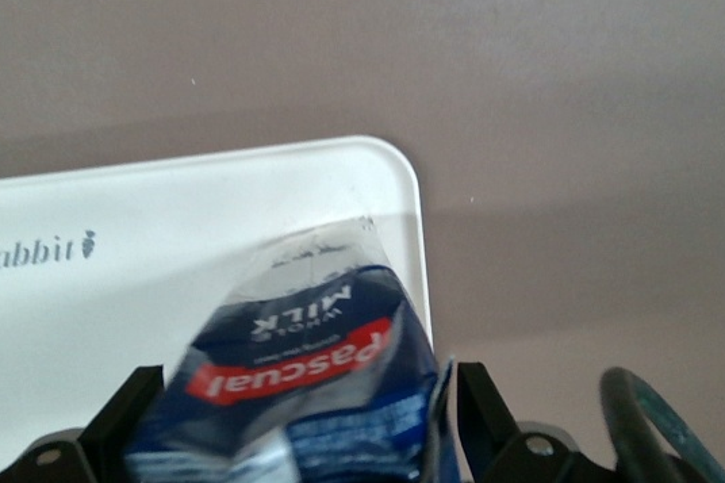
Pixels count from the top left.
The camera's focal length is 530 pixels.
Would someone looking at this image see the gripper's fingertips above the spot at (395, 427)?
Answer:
yes
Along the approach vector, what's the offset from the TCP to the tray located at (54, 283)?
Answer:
about 5.4 inches
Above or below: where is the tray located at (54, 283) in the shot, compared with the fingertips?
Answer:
above
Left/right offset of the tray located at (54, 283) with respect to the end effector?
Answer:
left 6.1 inches
